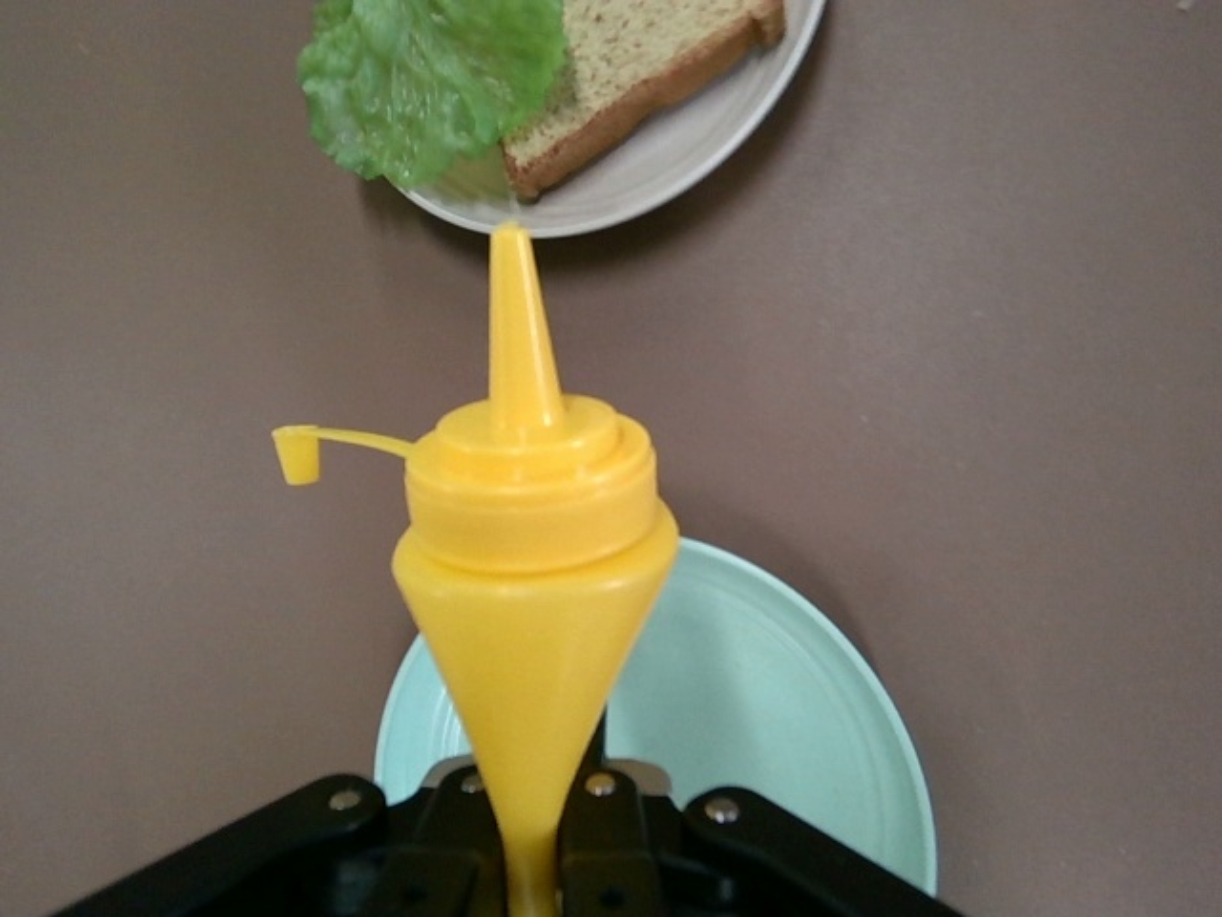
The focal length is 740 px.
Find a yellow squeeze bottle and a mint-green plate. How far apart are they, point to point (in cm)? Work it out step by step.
Yellow squeeze bottle: at (537, 549), depth: about 10.2 cm
Mint-green plate: at (745, 692), depth: about 25.9 cm
Gap across the image: about 8.9 cm
Depth gap = 25.9 - 10.2 = 15.7 cm
Straight-line distance = sqrt(gap across the image^2 + depth gap^2) = sqrt(8.9^2 + 15.7^2) = 18.0 cm
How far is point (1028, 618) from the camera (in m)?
0.242
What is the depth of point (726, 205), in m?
0.278
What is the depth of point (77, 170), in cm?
37.8
